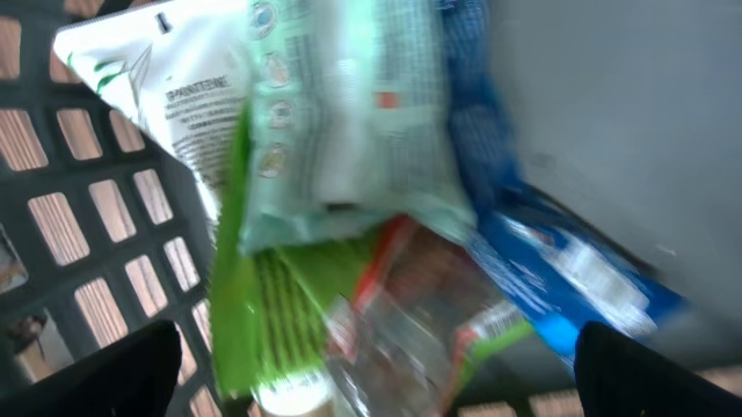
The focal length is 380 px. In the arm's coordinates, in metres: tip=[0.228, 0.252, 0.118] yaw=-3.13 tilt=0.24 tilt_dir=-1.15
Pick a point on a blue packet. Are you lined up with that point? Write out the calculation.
Blue packet: at (573, 284)
Where the gripper would land: (384, 261)
Offset right in the image ≈ 0.080 m
Offset up in the image ≈ -0.011 m
Image right, in the arm's axes = (cos(yaw), sin(yaw)) = (cos(-3.13), sin(-3.13)) = (-1.000, -0.012)
Image up, in the arm's axes = (-sin(yaw), cos(yaw)) = (0.012, -1.000)
Move = offset right × image right + offset up × image up = 0.080 × (-1.000, -0.012) + (-0.011) × (0.012, -1.000) = (-0.080, 0.010) m
New position = tip + move = (0.228, 0.252) + (-0.080, 0.010) = (0.148, 0.262) m
Length of the move = √((-0.080)² + 0.010²) = 0.081 m
Lined up (within 0.02 m)? 0.081 ≥ 0.02, so no
